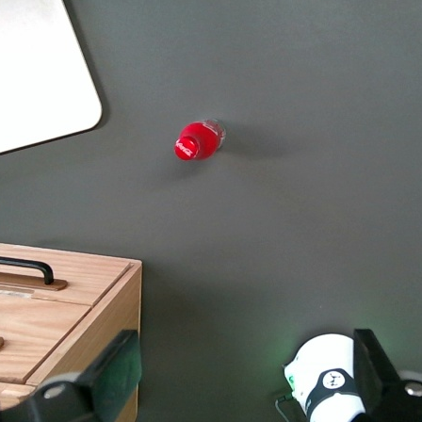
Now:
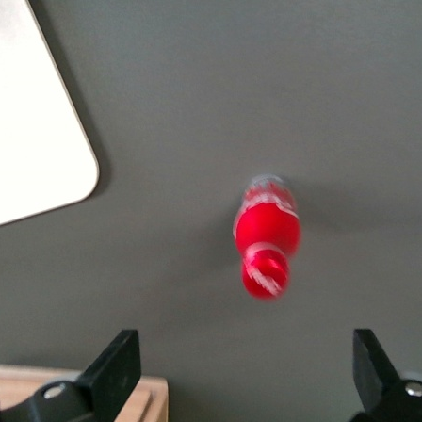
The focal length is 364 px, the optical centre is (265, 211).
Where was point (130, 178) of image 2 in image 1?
[121, 116]
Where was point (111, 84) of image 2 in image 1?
[111, 55]
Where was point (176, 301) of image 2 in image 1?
[148, 201]
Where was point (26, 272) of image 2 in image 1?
[51, 177]
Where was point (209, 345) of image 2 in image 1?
[170, 233]
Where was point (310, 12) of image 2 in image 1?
[234, 17]
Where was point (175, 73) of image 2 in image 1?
[151, 50]
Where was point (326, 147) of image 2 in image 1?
[245, 101]
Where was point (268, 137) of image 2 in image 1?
[209, 93]
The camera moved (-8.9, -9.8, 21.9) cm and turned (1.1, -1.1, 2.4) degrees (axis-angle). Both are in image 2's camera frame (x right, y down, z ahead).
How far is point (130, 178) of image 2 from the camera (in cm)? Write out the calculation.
In image 1: (121, 116)
Lens distortion: small
Without the rotation = (121, 116) rotated by (-1.1, 1.1, -2.4) degrees = (126, 130)
Parallax in y = 130 − 178 = -48 px
Pixels from centre = 130 − 211 = -81 px
Depth = (focal length × move down − pixels from centre × move ahead) ÷ parallax = (364 × (-9.8) − (-81) × 21.9) ÷ (-48) = (-3567.2 − (-1773.9)) ÷ (-48) = -1793.3 ÷ (-48) = 37.4 cm
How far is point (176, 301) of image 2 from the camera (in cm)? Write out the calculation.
In image 1: (148, 201)
Lens distortion: small
Without the rotation = (148, 201) rotated by (-1.1, 1.1, -2.4) degrees = (156, 213)
Parallax in y = 213 − 301 = -88 px
Pixels from centre = 213 − 211 = 2 px
Depth = (focal length × move down − pixels from centre × move ahead) ÷ parallax = (364 × (-9.8) − 2 × 21.9) ÷ (-88) = (-3567.2 − 43.8) ÷ (-88) = -3611 ÷ (-88) = 41.0 cm
